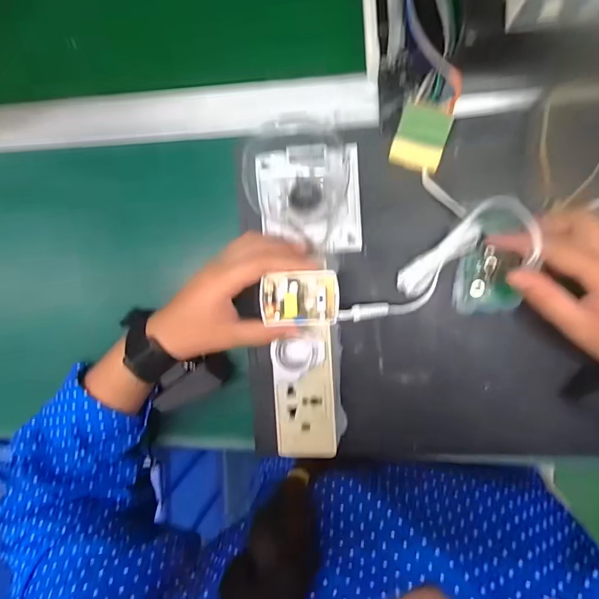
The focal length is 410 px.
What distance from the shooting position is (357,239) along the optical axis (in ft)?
1.20

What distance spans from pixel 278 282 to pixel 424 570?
0.707ft

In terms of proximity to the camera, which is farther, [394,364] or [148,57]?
[148,57]

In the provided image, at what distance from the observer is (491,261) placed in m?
0.33

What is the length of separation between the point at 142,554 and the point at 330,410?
17.0 centimetres

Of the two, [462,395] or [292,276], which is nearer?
[292,276]

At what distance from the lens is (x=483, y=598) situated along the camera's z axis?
0.23 m

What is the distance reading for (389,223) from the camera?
0.36 metres

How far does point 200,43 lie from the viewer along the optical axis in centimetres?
55.5

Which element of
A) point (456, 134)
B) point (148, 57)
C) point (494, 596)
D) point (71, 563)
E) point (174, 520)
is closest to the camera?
point (494, 596)

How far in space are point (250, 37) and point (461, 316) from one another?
49.9 centimetres

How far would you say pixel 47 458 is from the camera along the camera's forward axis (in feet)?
1.18

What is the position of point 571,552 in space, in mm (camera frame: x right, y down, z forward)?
(179, 166, 273)

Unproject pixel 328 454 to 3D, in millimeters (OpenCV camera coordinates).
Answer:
(25, 133, 355)

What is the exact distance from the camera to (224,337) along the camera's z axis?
1.094 feet

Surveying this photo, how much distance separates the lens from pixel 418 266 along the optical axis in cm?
34.3

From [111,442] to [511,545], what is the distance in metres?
0.32

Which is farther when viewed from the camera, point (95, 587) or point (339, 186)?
point (339, 186)

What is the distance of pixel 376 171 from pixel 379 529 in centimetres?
28.2

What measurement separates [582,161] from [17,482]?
1.804 ft

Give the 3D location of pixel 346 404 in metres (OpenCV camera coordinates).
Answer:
(0.043, 0.096, 0.379)

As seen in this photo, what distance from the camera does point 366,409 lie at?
37.6 centimetres

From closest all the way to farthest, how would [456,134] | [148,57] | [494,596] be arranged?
[494,596]
[456,134]
[148,57]
